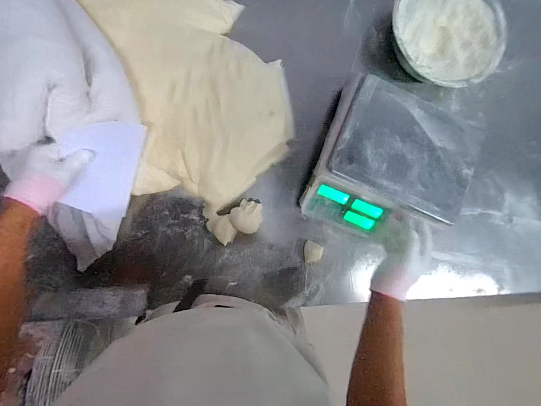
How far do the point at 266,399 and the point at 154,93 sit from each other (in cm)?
55.4

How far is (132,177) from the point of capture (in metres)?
0.557

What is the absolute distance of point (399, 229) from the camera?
0.544 metres

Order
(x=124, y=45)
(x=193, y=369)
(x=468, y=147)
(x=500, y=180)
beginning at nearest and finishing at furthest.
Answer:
(x=193, y=369), (x=124, y=45), (x=468, y=147), (x=500, y=180)

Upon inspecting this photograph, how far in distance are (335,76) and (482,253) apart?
59.9 centimetres

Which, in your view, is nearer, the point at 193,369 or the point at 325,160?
the point at 193,369

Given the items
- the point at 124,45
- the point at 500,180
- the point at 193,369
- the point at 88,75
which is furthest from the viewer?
the point at 500,180

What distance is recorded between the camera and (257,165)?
0.639 m

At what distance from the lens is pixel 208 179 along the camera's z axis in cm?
61.2

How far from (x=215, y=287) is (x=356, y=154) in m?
0.422

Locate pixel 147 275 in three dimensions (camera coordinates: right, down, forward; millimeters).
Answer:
(-274, 160, 618)

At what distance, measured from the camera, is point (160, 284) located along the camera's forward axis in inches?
24.33

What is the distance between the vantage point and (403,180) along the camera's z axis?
582 millimetres

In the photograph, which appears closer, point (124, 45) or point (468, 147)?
point (124, 45)

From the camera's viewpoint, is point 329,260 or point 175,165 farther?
point 329,260

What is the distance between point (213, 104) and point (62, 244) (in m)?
0.423

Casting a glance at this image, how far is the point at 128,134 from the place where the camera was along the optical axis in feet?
1.700

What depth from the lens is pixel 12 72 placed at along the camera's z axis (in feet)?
1.196

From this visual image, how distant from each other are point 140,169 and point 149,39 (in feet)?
0.868

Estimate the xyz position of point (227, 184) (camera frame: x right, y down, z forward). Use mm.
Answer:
(-97, -41, 624)

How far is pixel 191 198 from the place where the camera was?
0.625m

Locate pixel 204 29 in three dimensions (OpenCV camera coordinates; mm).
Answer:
(-140, -371, 596)

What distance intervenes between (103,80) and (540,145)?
108.9cm
